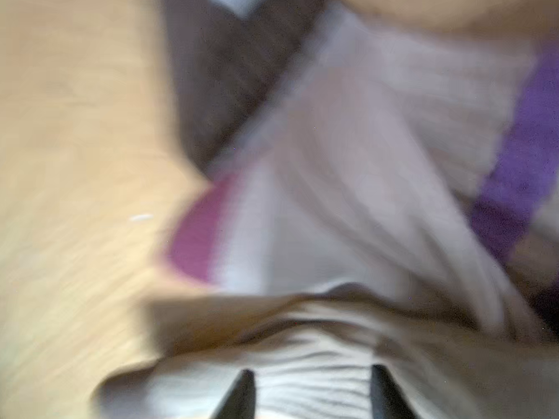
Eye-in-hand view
How much is the distance from the spot at pixel (x=70, y=79) to the purple-striped sock at (x=551, y=125), in m? Answer: About 0.172 m.
how far away is the purple-striped sock at (x=551, y=125) from the camera in this shot
[m] Answer: About 0.068 m.
How far is the spot at pixel (x=480, y=50) from me, looking through this camera, in m? Answer: About 0.072 m.
